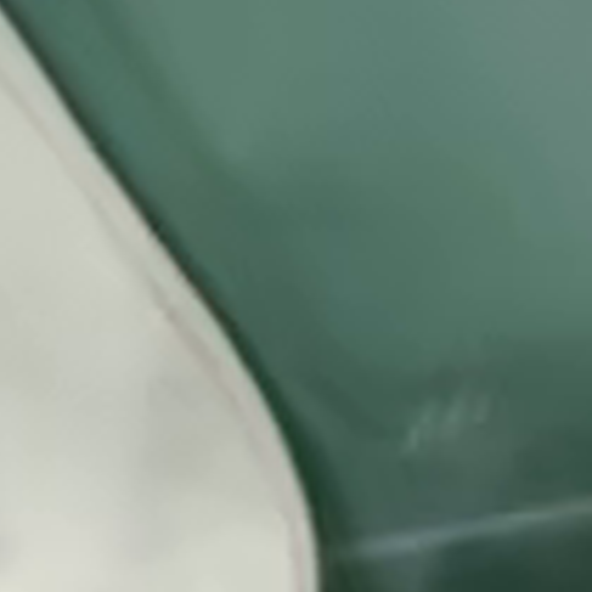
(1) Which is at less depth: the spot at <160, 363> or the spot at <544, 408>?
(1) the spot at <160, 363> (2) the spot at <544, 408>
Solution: 2
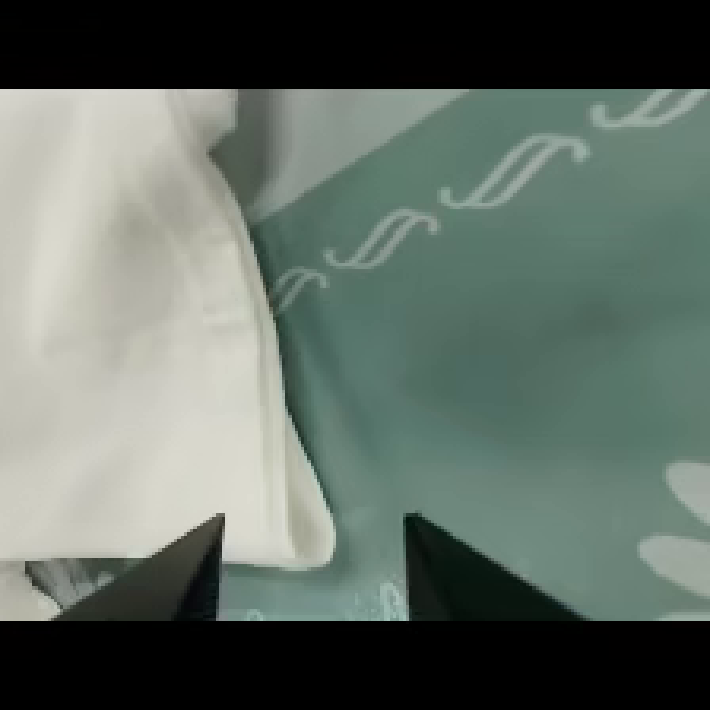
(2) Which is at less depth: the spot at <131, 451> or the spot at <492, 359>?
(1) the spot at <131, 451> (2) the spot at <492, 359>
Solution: 2
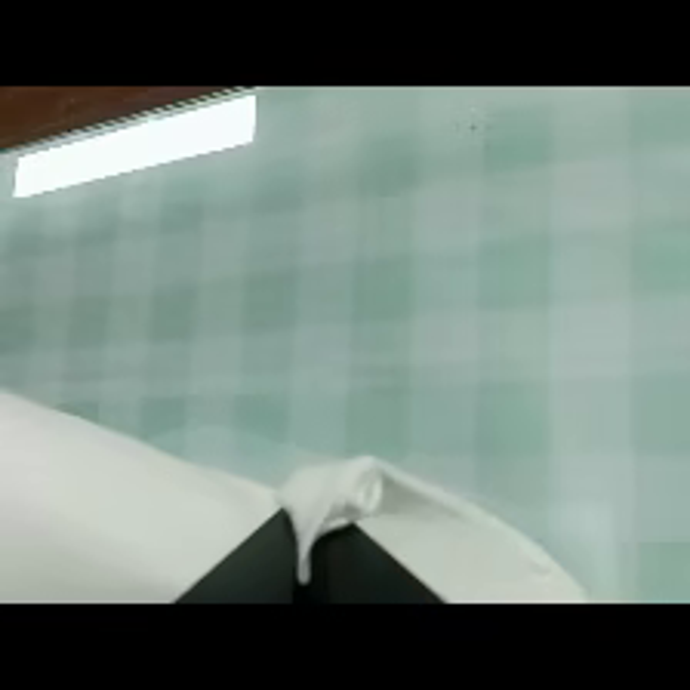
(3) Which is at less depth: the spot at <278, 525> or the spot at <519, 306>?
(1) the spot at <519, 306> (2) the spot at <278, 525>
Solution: 2
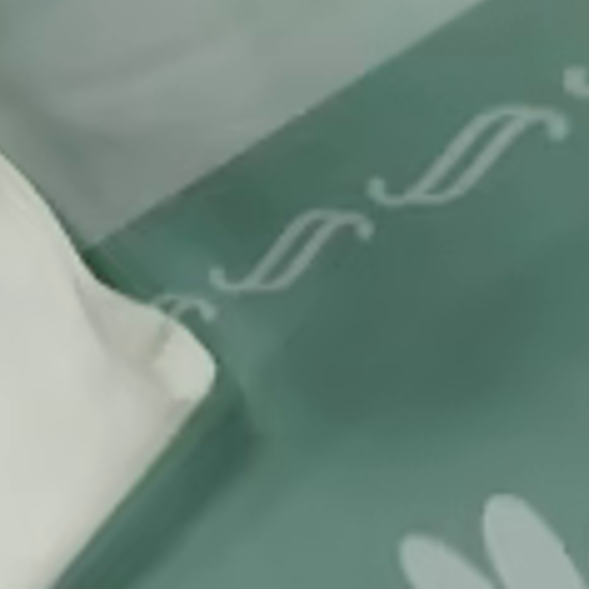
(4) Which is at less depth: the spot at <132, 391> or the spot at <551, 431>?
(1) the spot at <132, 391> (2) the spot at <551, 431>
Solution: 2
